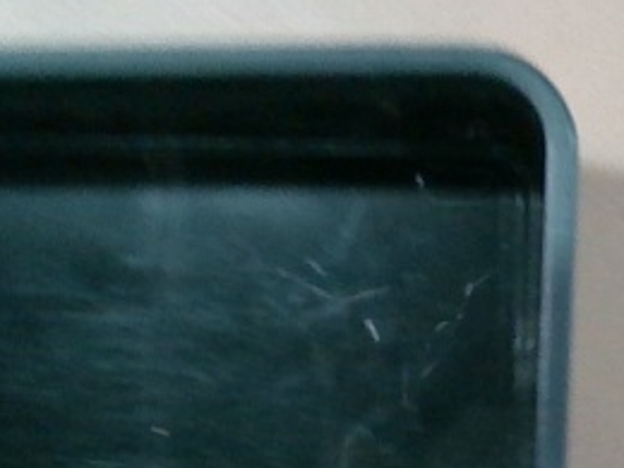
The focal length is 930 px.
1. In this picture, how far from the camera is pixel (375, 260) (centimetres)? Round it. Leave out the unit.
21
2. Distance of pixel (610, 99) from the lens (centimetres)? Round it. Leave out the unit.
22
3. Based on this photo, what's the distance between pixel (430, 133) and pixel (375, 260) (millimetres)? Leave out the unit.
38
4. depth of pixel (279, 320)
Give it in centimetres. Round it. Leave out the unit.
22
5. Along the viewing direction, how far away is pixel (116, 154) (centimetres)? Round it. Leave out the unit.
22
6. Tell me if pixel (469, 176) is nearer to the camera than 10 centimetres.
no
